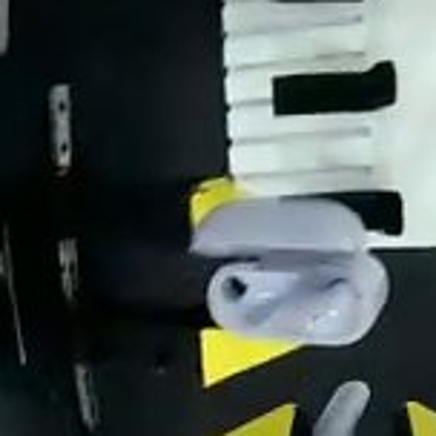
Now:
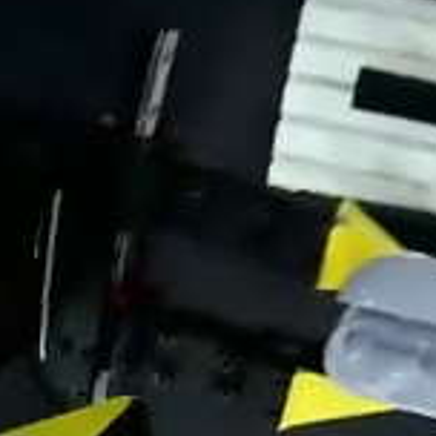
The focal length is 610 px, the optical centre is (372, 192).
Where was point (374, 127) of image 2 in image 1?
[307, 129]
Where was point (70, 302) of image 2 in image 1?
[33, 314]
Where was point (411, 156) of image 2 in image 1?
[348, 144]
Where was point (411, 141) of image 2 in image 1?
[344, 132]
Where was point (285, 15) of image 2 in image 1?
[213, 56]
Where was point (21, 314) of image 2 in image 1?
out of view
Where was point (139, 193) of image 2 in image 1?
[58, 214]
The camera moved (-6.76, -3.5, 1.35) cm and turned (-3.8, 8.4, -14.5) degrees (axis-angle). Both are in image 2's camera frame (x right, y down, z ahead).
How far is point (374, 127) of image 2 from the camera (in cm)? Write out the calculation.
Match in image 1: (307, 129)
Lens distortion: small
Without the rotation = (307, 129) rotated by (3.8, -8.4, 14.5) degrees = (238, 60)
Disparity in x = 238 - 374 = -136 px
Pixels from centre = 238 - 372 = -134 px
Depth = (focal length × move right - pixels from centre × move ahead) / disparity = (610 × (-6.76) - (-134) × 1.35) / (-136) = (-4123.6 - (-180.9)) / (-136) = -3942.7 / (-136) = 29.0 cm
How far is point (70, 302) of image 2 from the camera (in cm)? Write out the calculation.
Match in image 1: (33, 314)
Lens distortion: too large to triangulate
Estimated depth ≈ 16.0 cm
